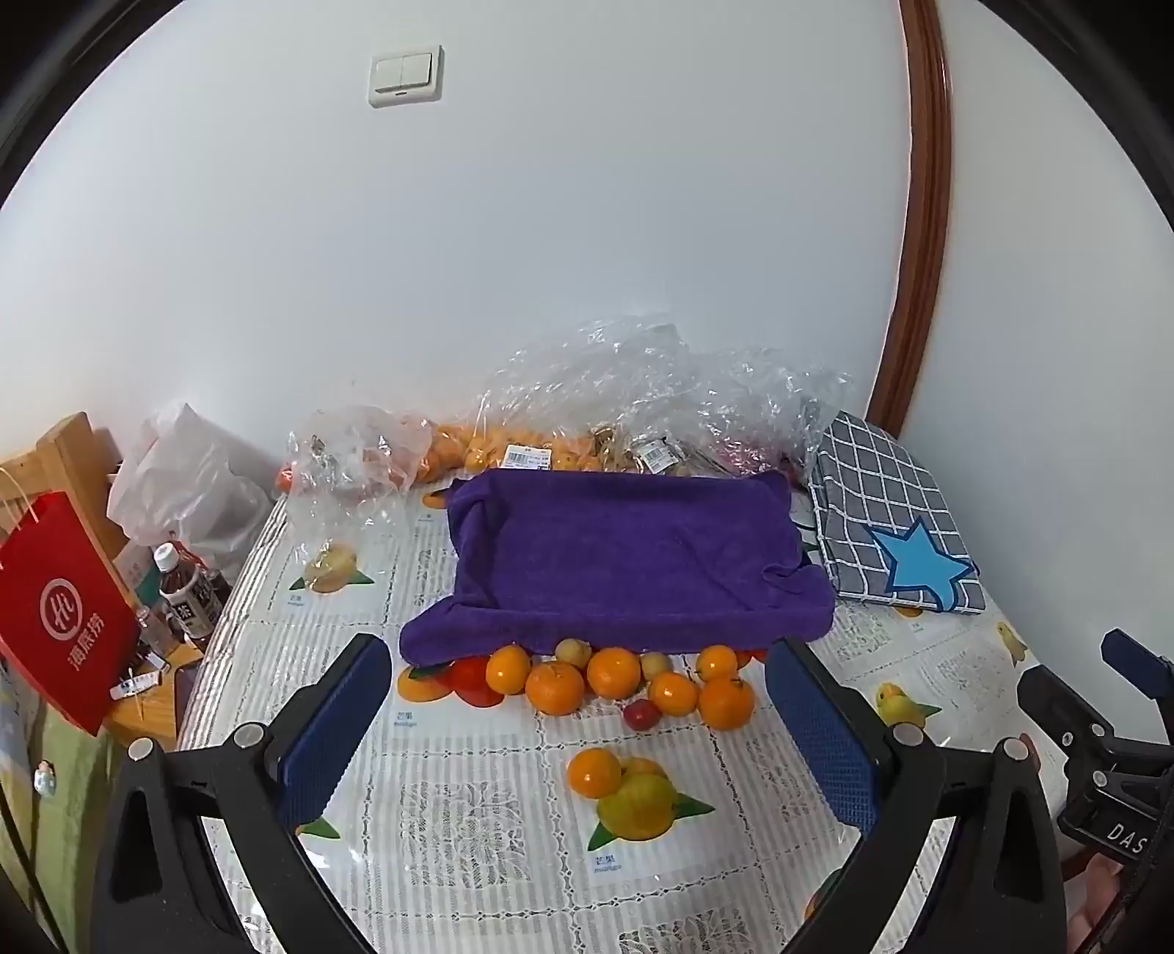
The round orange seen at (613, 671) — how wide is it in reality? (Unit: centimetres) Tell me briefly.
Something like 4.0 centimetres.
Let me know the depth of the blue star seen at (919, 564). (Unit: centimetres) Tell me briefly.
The depth is 41.9 centimetres.
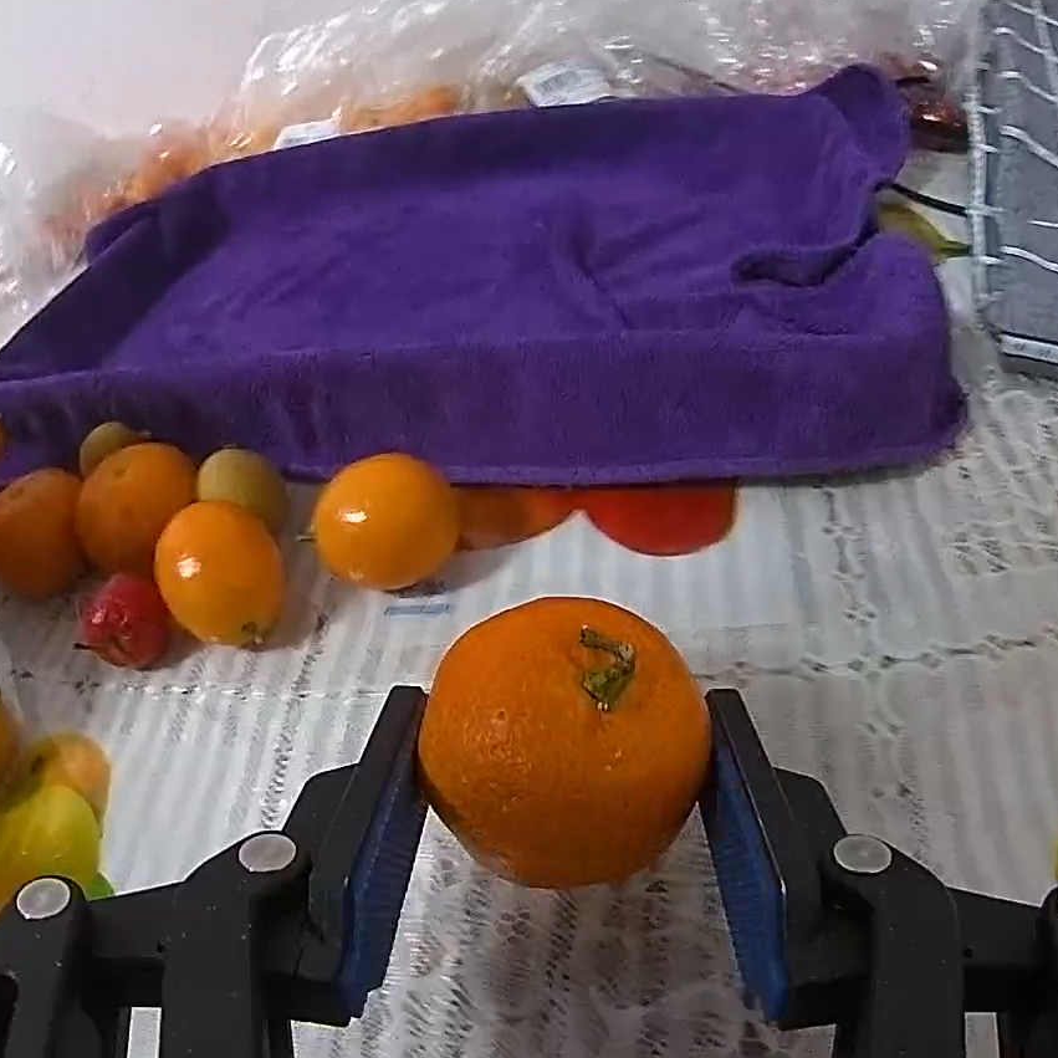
The orange seen at (566, 719) — how wide is it in reality? (Unit: centimetres) Tell me briefly.
Something like 3.9 centimetres.
Let me know the depth of the orange seen at (566, 719). (Unit: centimetres) Tell me briefly.
The depth is 9.4 centimetres.
